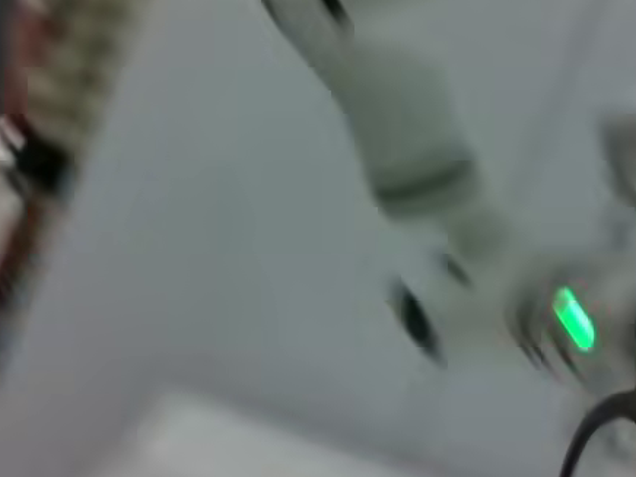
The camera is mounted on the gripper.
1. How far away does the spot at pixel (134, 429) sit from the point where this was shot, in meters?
approximately 0.828 m
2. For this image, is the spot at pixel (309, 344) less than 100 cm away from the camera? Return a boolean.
true
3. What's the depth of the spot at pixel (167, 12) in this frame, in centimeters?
approximately 80.8 cm
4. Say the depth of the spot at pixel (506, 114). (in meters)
approximately 0.795 m
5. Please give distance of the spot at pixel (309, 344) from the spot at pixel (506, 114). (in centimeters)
approximately 27.7 cm
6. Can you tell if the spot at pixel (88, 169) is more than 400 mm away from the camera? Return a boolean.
true
